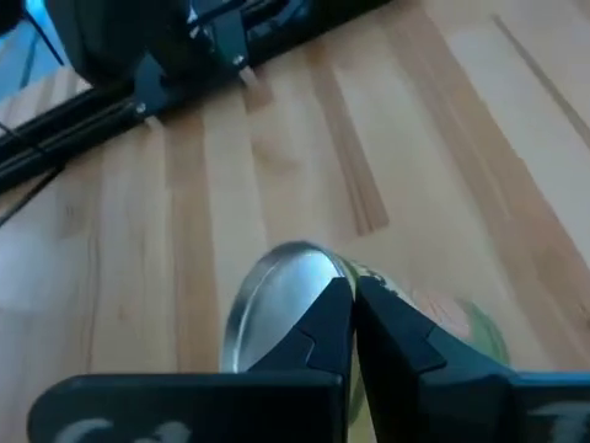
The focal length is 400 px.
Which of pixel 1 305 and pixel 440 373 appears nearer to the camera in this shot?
pixel 440 373

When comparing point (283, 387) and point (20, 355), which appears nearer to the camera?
point (283, 387)

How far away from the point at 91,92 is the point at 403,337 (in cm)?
46.7

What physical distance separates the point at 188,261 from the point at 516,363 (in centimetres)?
22.7

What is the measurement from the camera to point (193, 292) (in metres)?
0.292

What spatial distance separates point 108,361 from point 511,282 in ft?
0.905

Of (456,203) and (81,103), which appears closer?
(456,203)

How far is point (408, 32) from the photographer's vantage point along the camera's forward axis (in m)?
0.323

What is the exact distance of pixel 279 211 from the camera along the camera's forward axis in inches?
11.56

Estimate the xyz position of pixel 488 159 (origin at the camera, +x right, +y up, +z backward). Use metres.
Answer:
(0.122, 0.039, -0.245)

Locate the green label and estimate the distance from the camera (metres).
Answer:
(477, 332), 0.201 metres

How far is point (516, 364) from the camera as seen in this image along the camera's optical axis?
190 millimetres

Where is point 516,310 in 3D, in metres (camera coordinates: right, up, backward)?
(0.116, -0.047, -0.201)

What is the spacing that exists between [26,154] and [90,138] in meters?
0.082

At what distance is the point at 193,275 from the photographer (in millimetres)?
299

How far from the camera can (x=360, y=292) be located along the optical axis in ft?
0.309

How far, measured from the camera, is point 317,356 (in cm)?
6.3

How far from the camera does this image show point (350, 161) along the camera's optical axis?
287 millimetres
